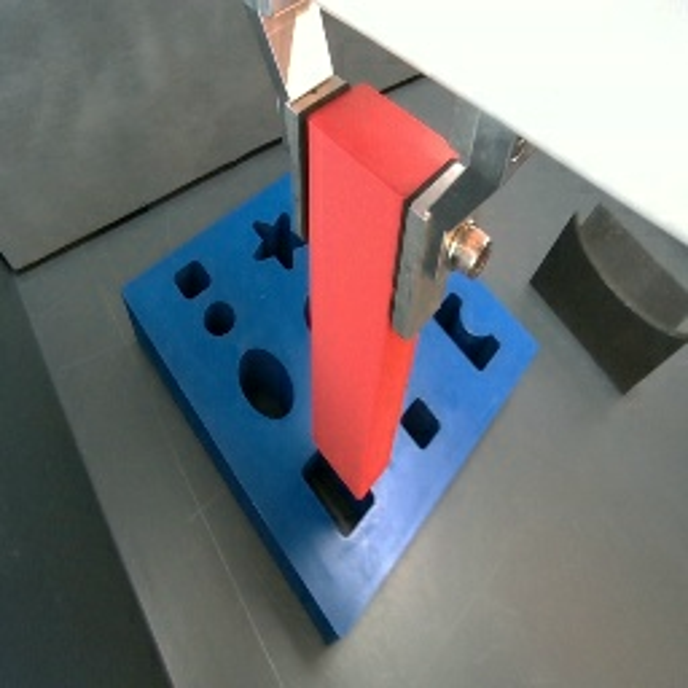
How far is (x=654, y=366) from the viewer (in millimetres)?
364

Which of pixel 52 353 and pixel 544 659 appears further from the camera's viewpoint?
pixel 52 353

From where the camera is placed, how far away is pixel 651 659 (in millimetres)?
304

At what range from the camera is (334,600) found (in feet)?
0.781

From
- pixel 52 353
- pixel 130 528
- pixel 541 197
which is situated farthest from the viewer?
pixel 541 197

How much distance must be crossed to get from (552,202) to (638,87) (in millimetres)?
492

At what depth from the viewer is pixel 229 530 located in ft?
0.961

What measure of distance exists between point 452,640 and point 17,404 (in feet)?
1.004

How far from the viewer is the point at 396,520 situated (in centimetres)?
26.3

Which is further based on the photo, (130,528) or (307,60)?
(130,528)

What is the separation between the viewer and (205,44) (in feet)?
1.290

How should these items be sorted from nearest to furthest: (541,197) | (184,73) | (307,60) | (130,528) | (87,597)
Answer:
(307,60), (87,597), (130,528), (184,73), (541,197)

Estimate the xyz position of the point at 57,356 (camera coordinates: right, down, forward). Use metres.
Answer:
(-0.215, 0.005, 0.323)

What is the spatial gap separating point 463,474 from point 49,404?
1.022 ft

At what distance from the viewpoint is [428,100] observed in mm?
536

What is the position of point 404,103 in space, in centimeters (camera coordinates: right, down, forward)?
(8.6, -22.9, 52.6)

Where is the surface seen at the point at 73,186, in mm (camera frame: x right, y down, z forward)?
(-222, -102, 354)

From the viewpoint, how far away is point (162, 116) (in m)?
0.384

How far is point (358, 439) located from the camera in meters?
0.194

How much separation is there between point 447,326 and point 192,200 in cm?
25.8

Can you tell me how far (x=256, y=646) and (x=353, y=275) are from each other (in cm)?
21.3

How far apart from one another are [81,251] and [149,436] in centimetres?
15.0

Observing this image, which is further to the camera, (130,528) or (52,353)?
(52,353)
